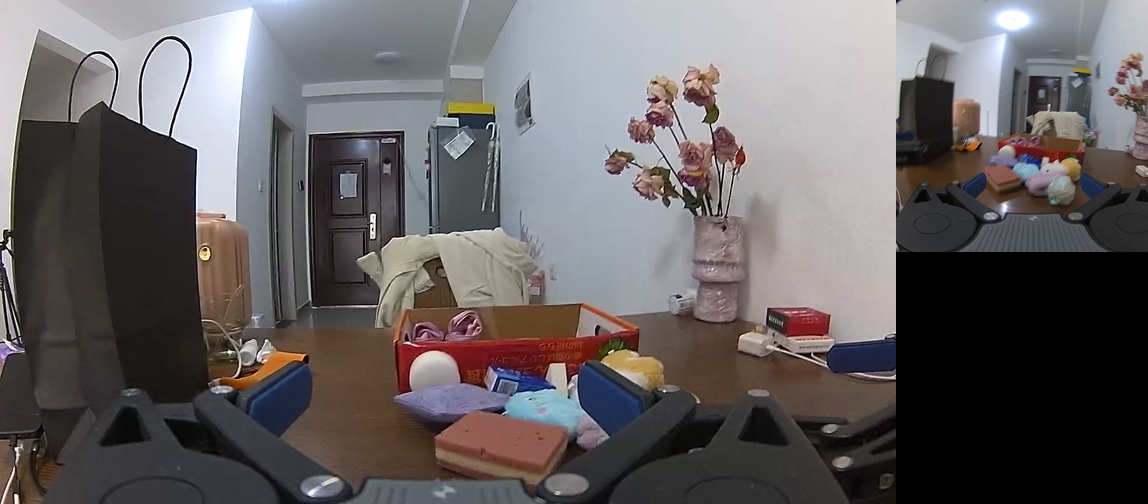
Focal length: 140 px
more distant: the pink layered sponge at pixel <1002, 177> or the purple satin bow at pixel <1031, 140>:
The purple satin bow
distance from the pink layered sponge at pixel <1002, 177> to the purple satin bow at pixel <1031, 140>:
37cm
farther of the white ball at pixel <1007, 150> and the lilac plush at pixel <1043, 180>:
The white ball
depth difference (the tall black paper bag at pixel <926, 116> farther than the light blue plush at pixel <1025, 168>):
7cm
